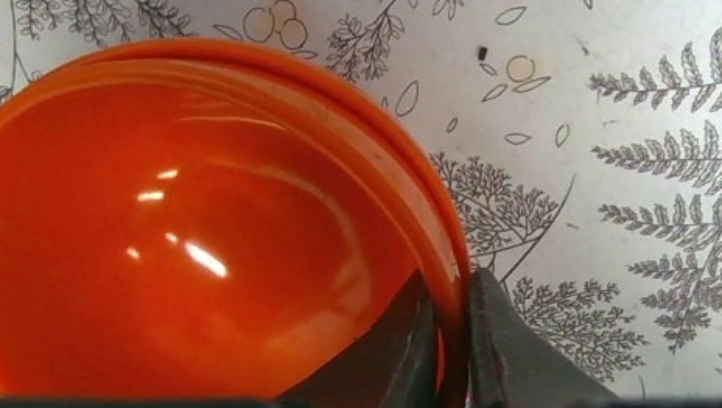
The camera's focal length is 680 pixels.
Prompt: How far away from the viewer does the surface at [302, 274] sit?
Response: 17.8 cm.

Prompt: Along the viewing direction, how far away is the surface at [91, 47]?
Response: 20.4 cm.

Prompt: So how far away from us is the surface at [708, 249] in this picture?
Response: 18.1 cm.

Prompt: Find the distance between the surface at [3, 321] and the camera.
Response: 17.1 cm.

Prompt: Compare the depth of the surface at [199, 136] and the surface at [28, 63]. Which is farther?
Response: The surface at [28, 63].

Prompt: the depth at the surface at [243, 192]?
Response: 17.4 cm.

